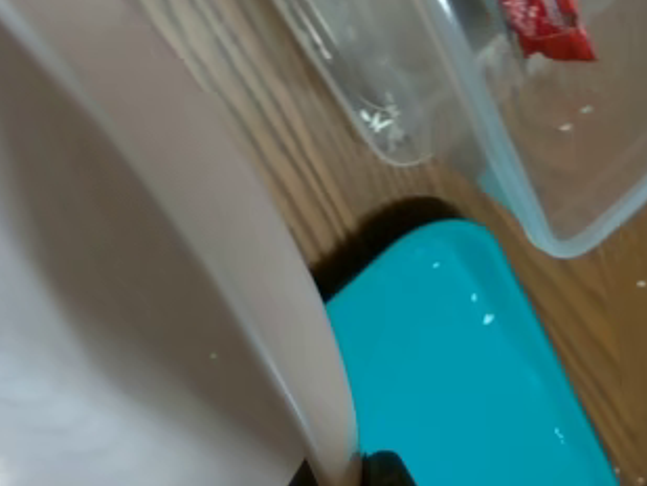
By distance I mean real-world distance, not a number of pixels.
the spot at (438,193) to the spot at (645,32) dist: 11.1 cm.
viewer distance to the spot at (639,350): 49.0 cm.
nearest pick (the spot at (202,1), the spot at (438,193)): The spot at (202,1).
